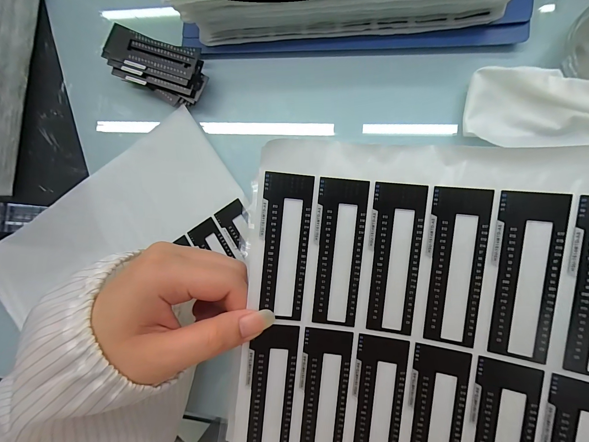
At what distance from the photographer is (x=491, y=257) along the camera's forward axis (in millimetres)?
152

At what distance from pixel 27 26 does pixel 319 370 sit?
0.444 m

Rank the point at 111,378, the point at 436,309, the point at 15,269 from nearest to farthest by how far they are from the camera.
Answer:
the point at 111,378 → the point at 436,309 → the point at 15,269

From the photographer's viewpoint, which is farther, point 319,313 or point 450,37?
point 450,37

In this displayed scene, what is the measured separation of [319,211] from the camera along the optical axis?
6.60 inches

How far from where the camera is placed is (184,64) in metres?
0.262

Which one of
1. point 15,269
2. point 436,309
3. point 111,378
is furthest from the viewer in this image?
point 15,269

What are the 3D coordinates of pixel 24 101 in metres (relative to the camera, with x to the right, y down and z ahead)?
(-0.294, -0.130, 0.307)

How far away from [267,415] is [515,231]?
0.578 ft

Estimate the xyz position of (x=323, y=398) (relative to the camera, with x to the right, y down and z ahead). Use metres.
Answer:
(0.017, 0.108, 0.172)

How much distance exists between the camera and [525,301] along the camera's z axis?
147 mm

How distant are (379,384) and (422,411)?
0.028 m

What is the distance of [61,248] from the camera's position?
298 mm

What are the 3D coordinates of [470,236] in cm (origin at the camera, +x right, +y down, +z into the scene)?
(9.6, 0.8, 15.5)

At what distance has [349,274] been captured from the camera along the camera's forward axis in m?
0.168

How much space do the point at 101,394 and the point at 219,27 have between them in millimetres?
295

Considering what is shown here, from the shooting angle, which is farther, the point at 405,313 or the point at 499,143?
the point at 499,143

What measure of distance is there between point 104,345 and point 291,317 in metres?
0.097

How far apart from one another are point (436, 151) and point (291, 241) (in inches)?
3.81

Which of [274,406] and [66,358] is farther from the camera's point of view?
[274,406]

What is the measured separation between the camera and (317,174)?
0.166 meters

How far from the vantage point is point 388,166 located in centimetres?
16.3

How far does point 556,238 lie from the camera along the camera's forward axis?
142 millimetres
